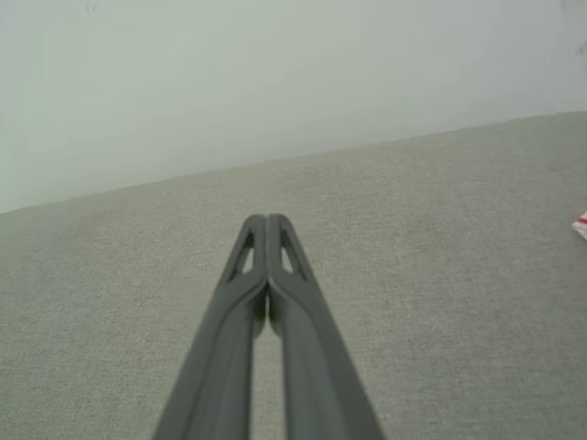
### Could you check if pixel (404, 437) is closer to the camera than 100 mm?
no

### Pixel (74, 155) nearer to the lens than pixel (366, 95)?
no

### If I'm looking through this camera, how far away is pixel (300, 125), in millimeters? Leave out the unit.
669

